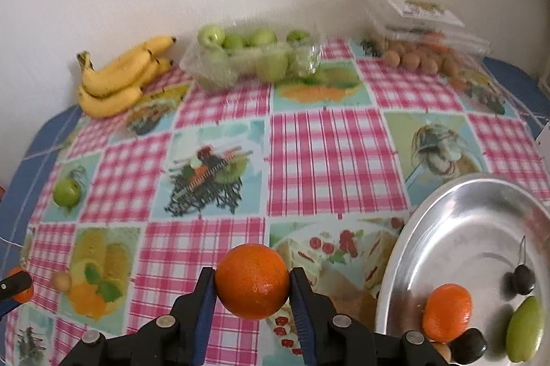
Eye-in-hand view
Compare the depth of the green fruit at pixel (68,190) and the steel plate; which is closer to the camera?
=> the steel plate
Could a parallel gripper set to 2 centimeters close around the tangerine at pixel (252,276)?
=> no
